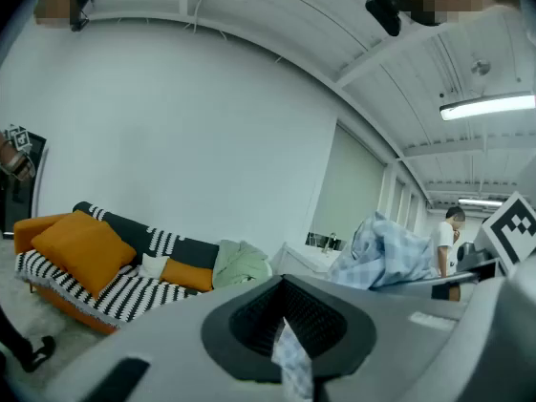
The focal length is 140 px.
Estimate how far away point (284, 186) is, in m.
1.36
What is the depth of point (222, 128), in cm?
109.6
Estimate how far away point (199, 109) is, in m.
1.00
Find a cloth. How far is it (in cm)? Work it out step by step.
Pixel: (239, 263)
Edges: (215, 264), (266, 264)
Size in the image = 266 - 215 = 51 px
True size ≈ 38.7 cm
Distance from the camera = focal length · true size / size in the image = 140 · 38.7 / 51 = 106.2 cm
